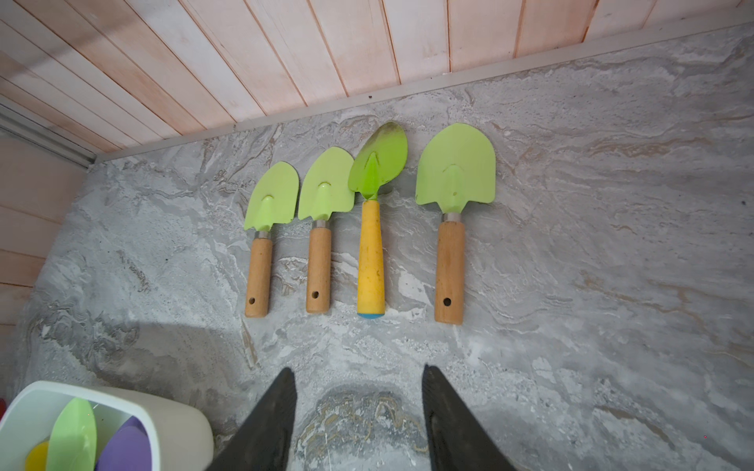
To crop away whatever lies beyond the blade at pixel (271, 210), on the side opposite the bright green shovel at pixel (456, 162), which edge of the image would you trim, left or right? -> left
To place a caption next to the blade outside the gap between the blade and the gripper, should it sit to the left or right of the blade? -> left
Which direction, left or right, do you sweep the bright green shovel to get it farther from the gripper, as the camera sees it? -> right
